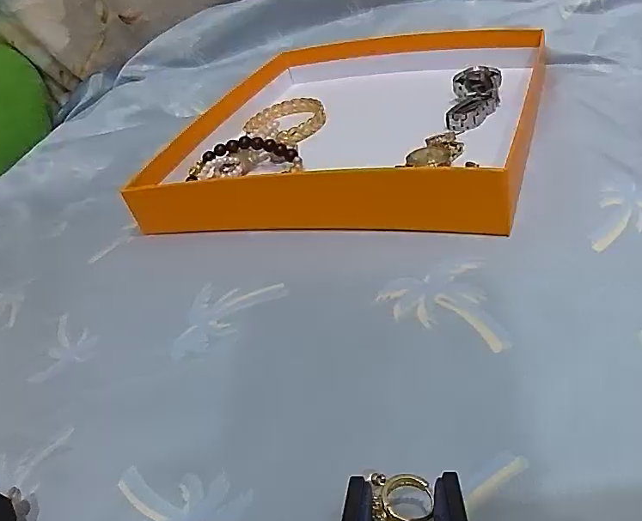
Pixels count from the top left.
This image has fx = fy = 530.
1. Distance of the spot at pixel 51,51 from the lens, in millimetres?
approx. 601 mm
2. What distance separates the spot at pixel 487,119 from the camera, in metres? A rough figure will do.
approx. 0.29 m
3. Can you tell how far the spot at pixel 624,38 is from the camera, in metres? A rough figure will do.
approx. 0.32 m
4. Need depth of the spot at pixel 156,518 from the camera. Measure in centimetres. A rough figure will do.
approx. 15 cm
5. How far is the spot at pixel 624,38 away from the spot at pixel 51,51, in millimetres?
approx. 643 mm
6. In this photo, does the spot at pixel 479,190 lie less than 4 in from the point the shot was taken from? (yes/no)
no
